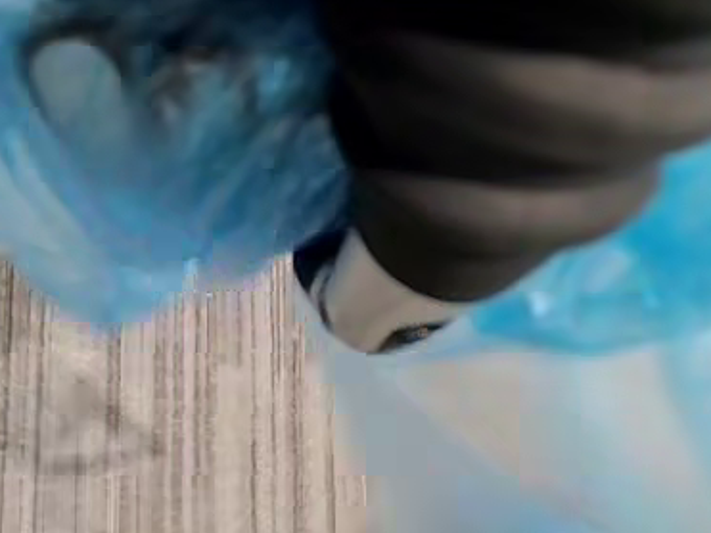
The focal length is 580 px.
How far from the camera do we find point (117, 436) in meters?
0.544

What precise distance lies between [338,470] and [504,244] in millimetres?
636

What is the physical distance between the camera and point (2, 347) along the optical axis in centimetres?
50.6

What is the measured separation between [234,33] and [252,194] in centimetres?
2.5

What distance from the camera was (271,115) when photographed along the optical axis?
8.5 centimetres

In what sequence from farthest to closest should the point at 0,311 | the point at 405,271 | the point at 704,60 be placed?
the point at 0,311, the point at 405,271, the point at 704,60

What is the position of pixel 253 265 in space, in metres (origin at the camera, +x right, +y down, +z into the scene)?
(-0.018, 0.000, 0.101)

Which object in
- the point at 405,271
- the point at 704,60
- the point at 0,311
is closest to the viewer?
the point at 704,60

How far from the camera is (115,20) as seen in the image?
7.8cm

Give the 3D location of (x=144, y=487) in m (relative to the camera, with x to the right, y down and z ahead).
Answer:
(-0.211, 0.221, 0.551)

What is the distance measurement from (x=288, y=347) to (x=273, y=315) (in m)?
0.041

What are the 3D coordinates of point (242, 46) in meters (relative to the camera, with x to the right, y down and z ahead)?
(-0.016, -0.030, 0.079)

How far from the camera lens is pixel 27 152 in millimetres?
90

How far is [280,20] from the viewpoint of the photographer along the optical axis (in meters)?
0.076

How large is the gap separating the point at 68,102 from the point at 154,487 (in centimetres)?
55.5

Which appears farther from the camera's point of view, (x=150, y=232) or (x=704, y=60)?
(x=150, y=232)

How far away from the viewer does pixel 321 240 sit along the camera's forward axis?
0.313ft

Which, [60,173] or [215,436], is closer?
[60,173]

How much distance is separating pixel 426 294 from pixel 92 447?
54.7cm

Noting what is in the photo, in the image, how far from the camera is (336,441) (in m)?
0.663

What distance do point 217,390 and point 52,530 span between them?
0.200m

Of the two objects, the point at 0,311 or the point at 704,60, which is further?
the point at 0,311

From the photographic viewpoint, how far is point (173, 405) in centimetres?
57.3
